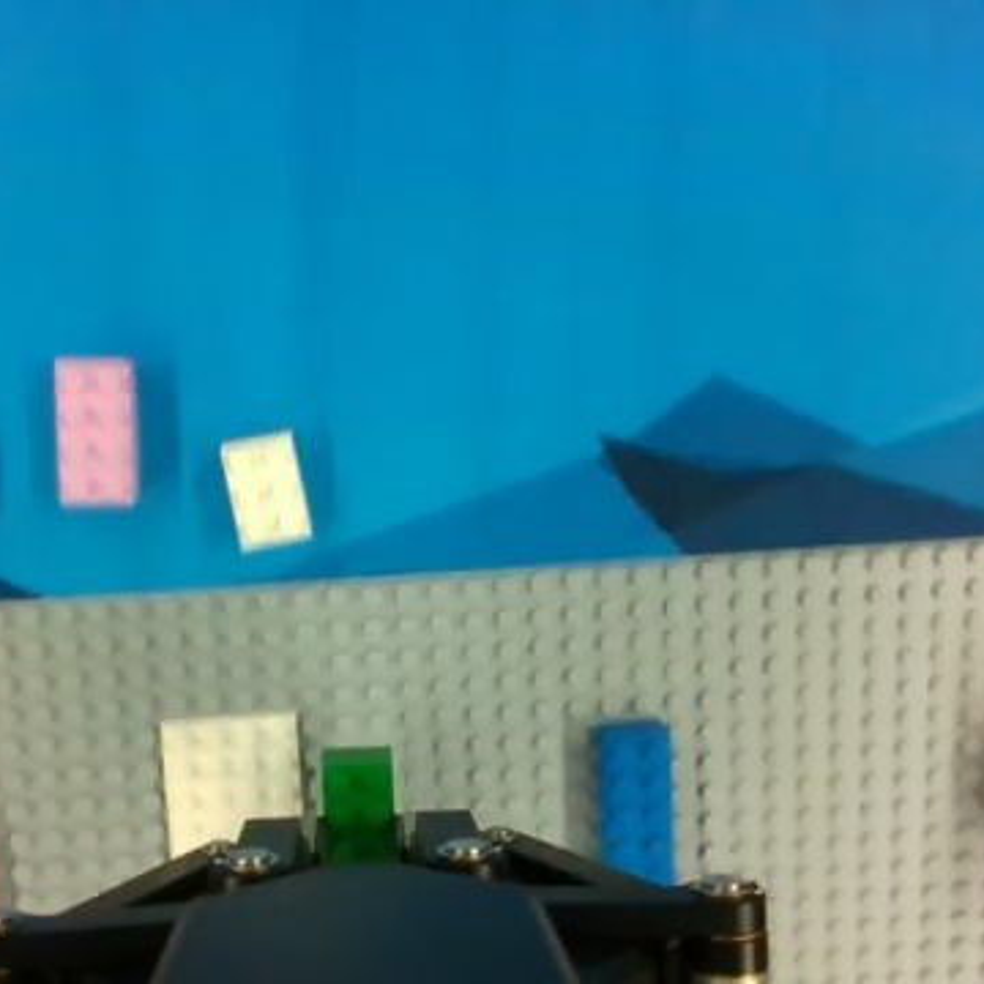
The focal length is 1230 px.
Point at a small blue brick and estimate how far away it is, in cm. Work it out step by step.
Position in the image: (638, 810)
Edge pixels: (599, 805), (670, 802)
Size in the image = sqrt((670 - 599)**2 + (805 - 802)**2) = 71 px
Actual size ~ 1.7 cm
Depth = focal length * actual size / size in the image = 1230 * 1.7 / 71 = 29.5 cm
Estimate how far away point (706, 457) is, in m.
0.287
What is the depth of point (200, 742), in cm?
29.3
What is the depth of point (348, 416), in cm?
28.3
